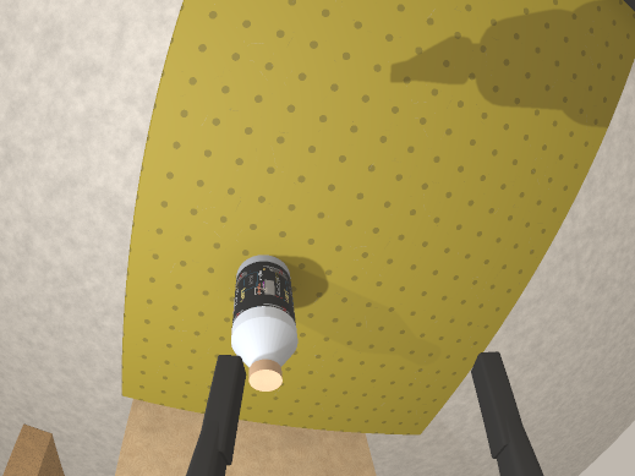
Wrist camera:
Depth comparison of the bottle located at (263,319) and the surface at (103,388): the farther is the surface at (103,388).
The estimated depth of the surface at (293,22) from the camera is 13.9 in.
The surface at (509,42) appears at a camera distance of 15.0 in.
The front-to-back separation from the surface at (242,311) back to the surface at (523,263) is 5.8 in.
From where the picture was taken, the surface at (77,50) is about 42.4 in away.
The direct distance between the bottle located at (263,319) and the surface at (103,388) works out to 75.8 in.
